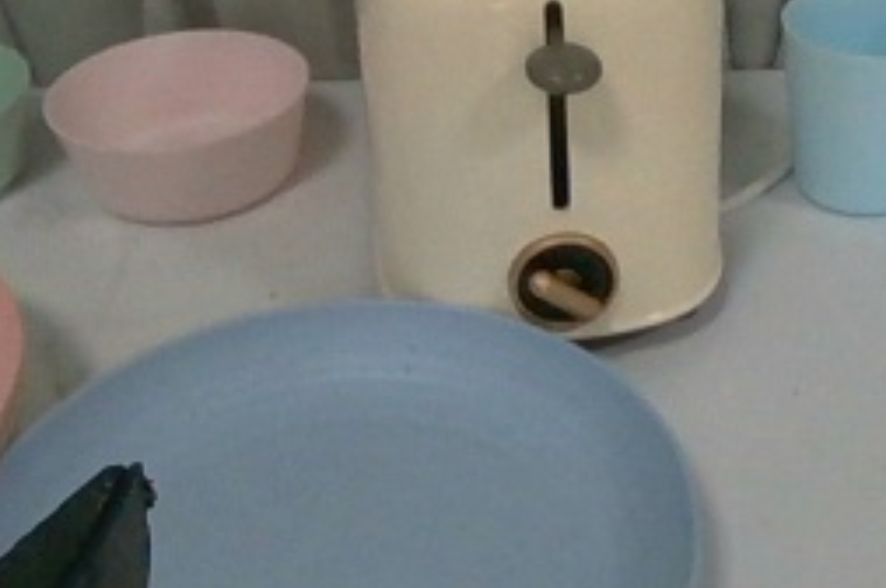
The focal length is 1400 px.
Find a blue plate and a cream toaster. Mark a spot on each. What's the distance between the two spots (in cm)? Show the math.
Blue plate: at (428, 537), depth ≈ 44.9 cm
Cream toaster: at (537, 36), depth ≈ 46.2 cm
Gap across the image ≈ 16.6 cm
Depth gap = 46.2 − 44.9 = 1.3 cm
Straight-line distance = √(gap across the image² + depth gap²) = √(16.6² + 1.3²) = 16.7 cm
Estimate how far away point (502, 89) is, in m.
0.469
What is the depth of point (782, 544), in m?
0.448
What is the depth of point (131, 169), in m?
0.595
